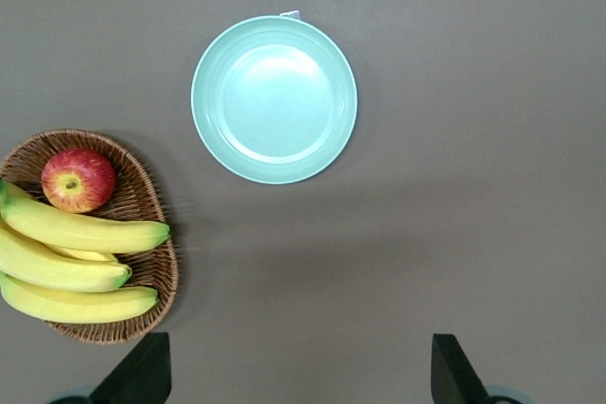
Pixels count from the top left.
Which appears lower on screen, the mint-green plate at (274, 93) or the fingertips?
The fingertips
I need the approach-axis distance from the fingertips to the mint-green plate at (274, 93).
39.1 centimeters
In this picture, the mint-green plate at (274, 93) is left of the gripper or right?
Left
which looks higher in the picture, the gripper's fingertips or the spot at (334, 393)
The gripper's fingertips
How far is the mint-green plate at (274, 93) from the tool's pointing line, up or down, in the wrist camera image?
12.9 centimeters up
